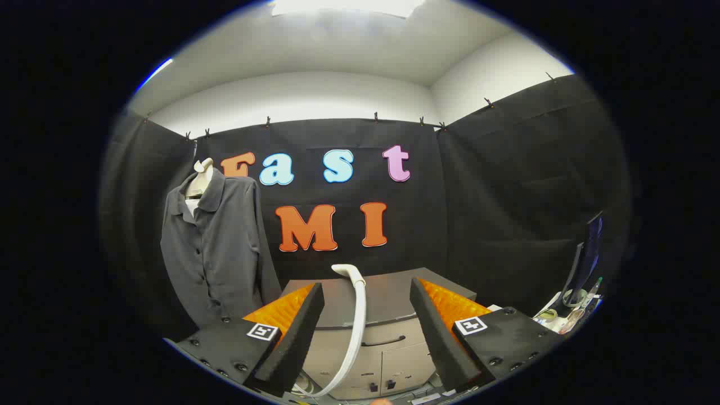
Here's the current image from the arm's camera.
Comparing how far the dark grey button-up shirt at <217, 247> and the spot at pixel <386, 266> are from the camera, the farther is the spot at pixel <386, 266>.
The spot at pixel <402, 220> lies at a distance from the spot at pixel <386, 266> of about 38.2 centimetres.
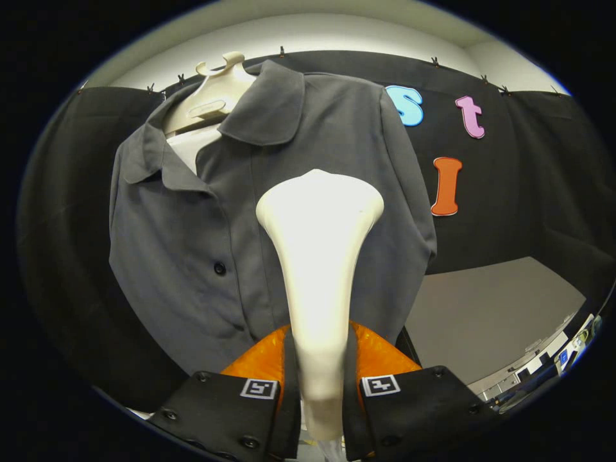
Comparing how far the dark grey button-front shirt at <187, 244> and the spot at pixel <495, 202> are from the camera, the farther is the spot at pixel <495, 202>.
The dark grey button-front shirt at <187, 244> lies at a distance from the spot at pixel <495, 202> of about 128.6 centimetres.
